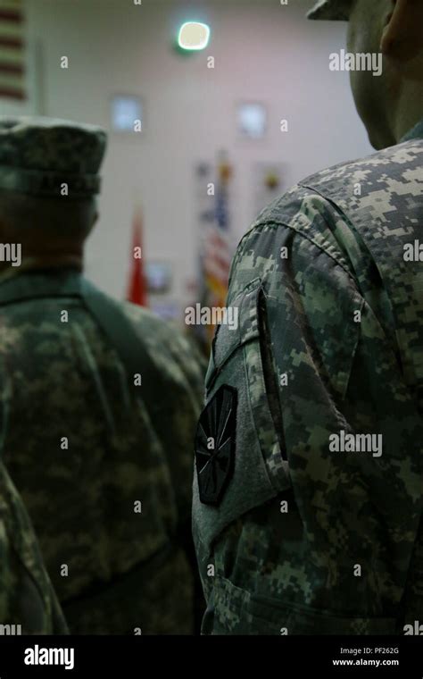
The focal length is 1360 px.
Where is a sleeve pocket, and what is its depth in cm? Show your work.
Location: (247, 422)
Edges: (210, 543), (252, 280)
Apparent size = √((252 - 210)² + (543 - 280)²) = 266 px
Physical size ≈ 16.6 cm
Distance from the camera = focal length × physical size / apparent size = 1360 × 16.6 / 266 = 84.9 cm
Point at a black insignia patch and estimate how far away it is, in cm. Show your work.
Location: (216, 445)
Edges: (209, 504), (223, 384)
Apparent size = √((223 - 209)² + (504 - 384)²) = 121 px
Physical size ≈ 7.7 cm
Distance from the camera = focal length × physical size / apparent size = 1360 × 7.7 / 121 = 86.5 cm
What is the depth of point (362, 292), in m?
0.838
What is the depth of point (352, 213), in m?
0.849
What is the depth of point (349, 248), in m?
0.842
